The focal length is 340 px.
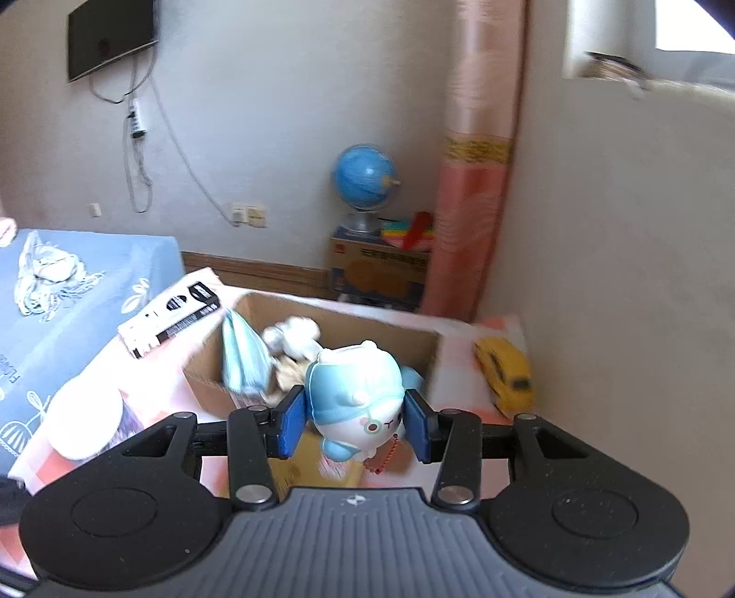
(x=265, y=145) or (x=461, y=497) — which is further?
(x=265, y=145)

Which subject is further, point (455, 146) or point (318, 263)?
point (318, 263)

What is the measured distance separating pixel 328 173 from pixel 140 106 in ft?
3.209

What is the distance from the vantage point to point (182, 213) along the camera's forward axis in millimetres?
1426

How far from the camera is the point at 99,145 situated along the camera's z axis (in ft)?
4.099

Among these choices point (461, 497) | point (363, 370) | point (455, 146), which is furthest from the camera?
point (455, 146)

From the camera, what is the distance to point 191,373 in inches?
11.59

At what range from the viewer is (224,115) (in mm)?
1102

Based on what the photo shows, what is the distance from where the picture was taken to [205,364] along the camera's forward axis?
328 mm

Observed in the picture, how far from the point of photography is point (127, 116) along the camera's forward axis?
3.733ft

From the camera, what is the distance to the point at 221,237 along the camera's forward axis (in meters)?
1.464

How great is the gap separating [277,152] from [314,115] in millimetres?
210

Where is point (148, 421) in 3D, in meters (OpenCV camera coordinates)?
(-0.238, 0.120, 0.325)

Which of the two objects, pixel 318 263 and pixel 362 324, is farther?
pixel 318 263

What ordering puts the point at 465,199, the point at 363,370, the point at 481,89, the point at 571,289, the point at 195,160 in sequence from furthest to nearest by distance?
1. the point at 195,160
2. the point at 465,199
3. the point at 481,89
4. the point at 571,289
5. the point at 363,370

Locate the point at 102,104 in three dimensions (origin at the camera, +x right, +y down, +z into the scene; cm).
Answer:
(-128.2, -106.2, 109.9)

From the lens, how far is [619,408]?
0.192 meters

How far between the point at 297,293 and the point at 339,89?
830 millimetres

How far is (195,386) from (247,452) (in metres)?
0.266

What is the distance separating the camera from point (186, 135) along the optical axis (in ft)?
3.858

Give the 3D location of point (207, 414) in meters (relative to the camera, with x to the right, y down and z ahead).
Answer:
(-0.164, 0.108, 0.339)

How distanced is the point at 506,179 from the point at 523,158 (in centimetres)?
12.2

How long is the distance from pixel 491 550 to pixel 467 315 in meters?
0.935
